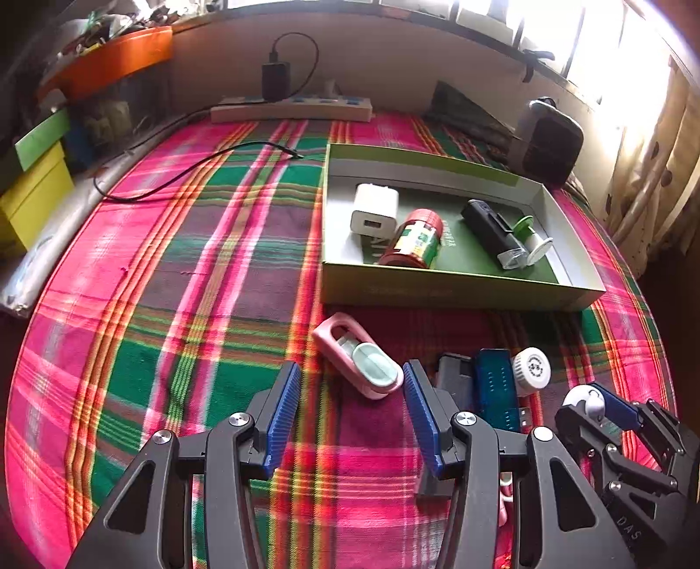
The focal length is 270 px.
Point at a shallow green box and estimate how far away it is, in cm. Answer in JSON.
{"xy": [460, 293], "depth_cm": 15.1}
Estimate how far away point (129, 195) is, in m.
0.207
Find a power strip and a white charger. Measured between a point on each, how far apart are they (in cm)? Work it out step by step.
Power strip: pixel (291, 110), depth ≈ 33.0 cm
White charger: pixel (374, 210), depth ≈ 17.8 cm
Gap across the image ≈ 24.7 cm
Depth gap = 33.0 − 17.8 = 15.2 cm
Total distance = √(gap across the image² + depth gap²) = √(24.7² + 15.2²) = 29.0 cm
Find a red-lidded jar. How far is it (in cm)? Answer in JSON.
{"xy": [414, 239], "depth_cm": 15.0}
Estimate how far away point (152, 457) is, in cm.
5.2
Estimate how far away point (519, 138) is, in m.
0.283
